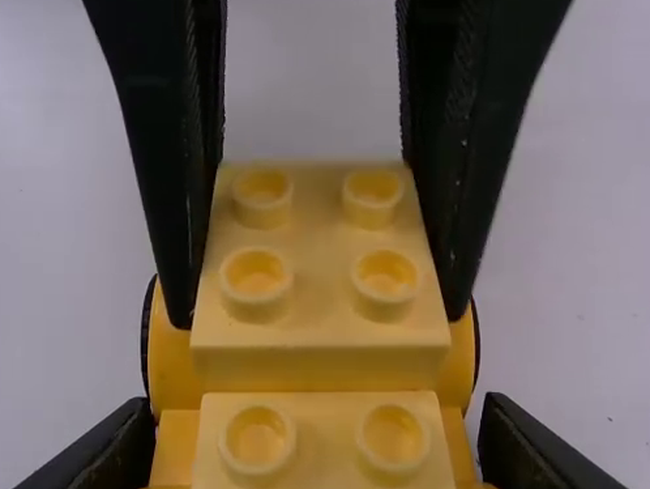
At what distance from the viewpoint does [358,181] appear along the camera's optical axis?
0.085 metres

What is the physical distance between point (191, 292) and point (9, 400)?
63mm

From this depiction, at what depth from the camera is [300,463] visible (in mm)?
66

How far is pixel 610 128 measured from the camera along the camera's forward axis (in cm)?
18.7

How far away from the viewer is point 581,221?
15.4 cm

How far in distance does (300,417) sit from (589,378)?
0.083m

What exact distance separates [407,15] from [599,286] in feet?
0.292

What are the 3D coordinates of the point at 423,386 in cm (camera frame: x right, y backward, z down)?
(1.4, -7.4, 2.0)

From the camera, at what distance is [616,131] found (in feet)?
0.610

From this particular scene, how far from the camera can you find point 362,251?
7.9 cm

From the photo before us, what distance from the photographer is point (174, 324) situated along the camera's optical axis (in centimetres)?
8.1

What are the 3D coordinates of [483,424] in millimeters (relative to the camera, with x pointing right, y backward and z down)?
(28, -91, 32)

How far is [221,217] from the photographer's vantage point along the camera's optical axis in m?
0.081

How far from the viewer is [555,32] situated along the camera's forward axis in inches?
2.53

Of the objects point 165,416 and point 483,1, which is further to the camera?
point 165,416

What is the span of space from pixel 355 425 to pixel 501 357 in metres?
0.067

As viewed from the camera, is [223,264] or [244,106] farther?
[244,106]

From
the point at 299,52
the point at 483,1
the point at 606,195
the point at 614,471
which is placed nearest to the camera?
the point at 483,1

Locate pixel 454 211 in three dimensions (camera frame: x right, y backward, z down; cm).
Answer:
(1.8, -7.3, -0.5)

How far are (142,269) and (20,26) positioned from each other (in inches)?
5.88

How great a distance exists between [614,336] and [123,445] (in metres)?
0.115

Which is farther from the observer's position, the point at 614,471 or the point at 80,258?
the point at 80,258

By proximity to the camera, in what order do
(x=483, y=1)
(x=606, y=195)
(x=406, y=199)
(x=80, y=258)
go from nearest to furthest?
(x=483, y=1)
(x=406, y=199)
(x=80, y=258)
(x=606, y=195)
